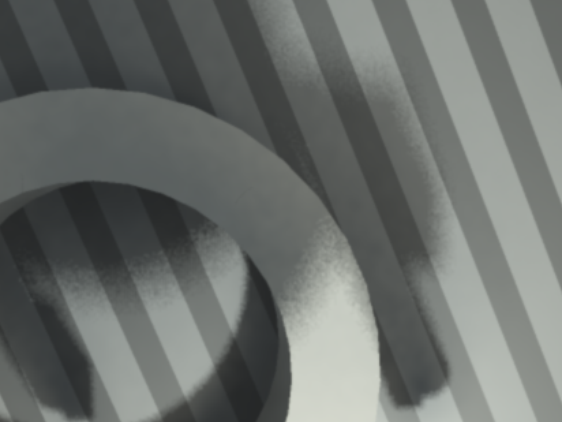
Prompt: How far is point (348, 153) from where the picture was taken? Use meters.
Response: 0.137 meters

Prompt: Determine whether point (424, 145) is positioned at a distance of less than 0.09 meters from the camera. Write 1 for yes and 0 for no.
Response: 0

